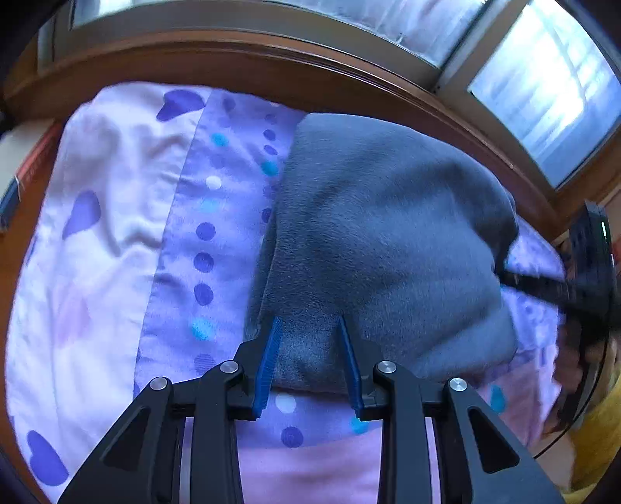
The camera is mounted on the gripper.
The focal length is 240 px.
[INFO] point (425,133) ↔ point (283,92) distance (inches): 8.4
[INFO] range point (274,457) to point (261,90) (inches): 13.2
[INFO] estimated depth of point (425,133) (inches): 11.3
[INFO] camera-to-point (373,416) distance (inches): 2.5
